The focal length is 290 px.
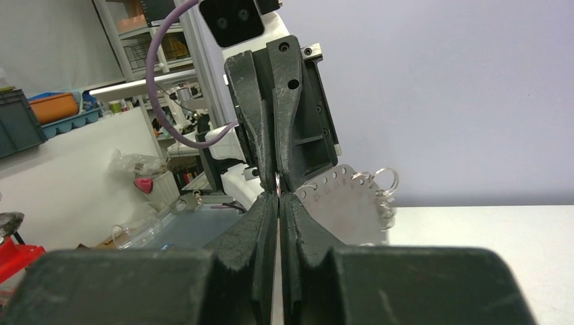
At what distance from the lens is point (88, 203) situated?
7.327ft

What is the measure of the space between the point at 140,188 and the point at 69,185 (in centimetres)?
55.0

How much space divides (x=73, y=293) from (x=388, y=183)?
0.686 meters

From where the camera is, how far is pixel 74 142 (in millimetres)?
2188

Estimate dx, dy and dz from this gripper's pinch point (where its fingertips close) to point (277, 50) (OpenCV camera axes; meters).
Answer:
(-0.002, -0.097, 0.059)

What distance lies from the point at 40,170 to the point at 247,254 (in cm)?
248.8

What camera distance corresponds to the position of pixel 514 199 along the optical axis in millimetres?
600

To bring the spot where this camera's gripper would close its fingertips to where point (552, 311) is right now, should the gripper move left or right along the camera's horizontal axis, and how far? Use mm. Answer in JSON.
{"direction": "right", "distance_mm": 354}

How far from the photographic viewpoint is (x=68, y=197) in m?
2.100

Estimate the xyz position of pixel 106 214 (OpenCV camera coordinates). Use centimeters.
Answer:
(-144.0, 42.8, 235.5)

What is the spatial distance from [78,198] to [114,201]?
0.970 feet

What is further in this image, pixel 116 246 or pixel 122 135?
pixel 122 135

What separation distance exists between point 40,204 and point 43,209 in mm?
44

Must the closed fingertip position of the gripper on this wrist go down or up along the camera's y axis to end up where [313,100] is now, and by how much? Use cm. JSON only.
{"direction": "up", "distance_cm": 6.3}

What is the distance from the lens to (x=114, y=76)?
2.867m

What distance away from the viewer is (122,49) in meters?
2.859

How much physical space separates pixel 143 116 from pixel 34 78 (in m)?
0.843

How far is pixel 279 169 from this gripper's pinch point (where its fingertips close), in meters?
0.015

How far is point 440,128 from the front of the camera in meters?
0.583

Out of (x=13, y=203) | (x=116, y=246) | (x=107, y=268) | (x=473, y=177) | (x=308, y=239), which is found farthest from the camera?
(x=13, y=203)

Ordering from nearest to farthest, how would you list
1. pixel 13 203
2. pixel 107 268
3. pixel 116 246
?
1. pixel 107 268
2. pixel 116 246
3. pixel 13 203

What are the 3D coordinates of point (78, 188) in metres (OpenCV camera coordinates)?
(-1.545, 0.198, 2.174)

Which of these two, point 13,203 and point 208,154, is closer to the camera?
point 208,154

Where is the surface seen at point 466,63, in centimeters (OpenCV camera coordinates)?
(32.5, -17.6, 52.2)

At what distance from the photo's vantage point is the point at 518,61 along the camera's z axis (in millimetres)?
498

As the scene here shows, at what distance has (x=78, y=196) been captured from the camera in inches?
85.35

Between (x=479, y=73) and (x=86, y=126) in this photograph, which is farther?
(x=86, y=126)
